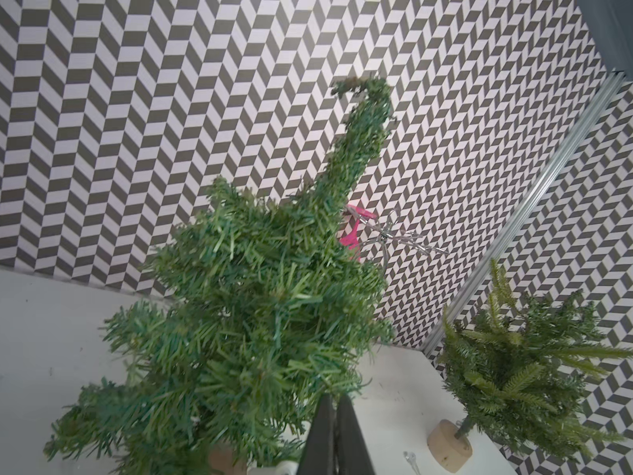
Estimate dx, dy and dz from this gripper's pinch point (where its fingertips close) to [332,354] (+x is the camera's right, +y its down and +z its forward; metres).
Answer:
(0.013, 0.021, 0.081)

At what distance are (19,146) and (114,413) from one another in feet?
1.483

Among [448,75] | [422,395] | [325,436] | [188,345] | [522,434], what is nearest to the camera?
[325,436]

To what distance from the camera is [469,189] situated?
73.4 centimetres

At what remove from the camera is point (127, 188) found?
0.456m

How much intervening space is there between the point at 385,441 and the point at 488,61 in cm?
77.5

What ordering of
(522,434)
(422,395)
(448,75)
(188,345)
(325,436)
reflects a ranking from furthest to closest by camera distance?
(422,395), (448,75), (522,434), (188,345), (325,436)

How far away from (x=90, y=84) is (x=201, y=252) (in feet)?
1.310

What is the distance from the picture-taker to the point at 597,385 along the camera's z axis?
0.628 m

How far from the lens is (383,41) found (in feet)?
1.659

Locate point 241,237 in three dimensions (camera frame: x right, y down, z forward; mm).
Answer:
(-52, 0, 184)

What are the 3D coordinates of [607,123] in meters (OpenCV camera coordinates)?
(0.757, -0.280, 0.713)

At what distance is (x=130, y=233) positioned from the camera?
19.17 inches

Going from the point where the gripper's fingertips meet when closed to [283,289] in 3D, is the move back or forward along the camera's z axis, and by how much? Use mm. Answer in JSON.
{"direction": "forward", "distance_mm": 71}

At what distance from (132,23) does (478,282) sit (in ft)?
3.412

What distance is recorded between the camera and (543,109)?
27.64 inches

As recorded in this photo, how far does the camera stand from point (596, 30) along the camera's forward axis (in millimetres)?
636

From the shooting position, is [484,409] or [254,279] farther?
[484,409]

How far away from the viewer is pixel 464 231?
31.38 inches

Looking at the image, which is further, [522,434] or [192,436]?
[522,434]

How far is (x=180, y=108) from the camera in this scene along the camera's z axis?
43.8 cm

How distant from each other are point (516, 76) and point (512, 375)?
0.609 m

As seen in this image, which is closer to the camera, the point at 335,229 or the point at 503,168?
the point at 335,229

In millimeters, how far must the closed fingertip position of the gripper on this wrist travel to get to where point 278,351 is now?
76

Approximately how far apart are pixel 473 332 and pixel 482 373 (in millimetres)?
91

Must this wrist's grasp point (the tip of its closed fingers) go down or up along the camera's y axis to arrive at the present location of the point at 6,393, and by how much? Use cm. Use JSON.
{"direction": "down", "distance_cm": 11.4}

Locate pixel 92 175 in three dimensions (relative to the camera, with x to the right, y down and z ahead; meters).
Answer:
(-0.370, -0.095, 0.431)
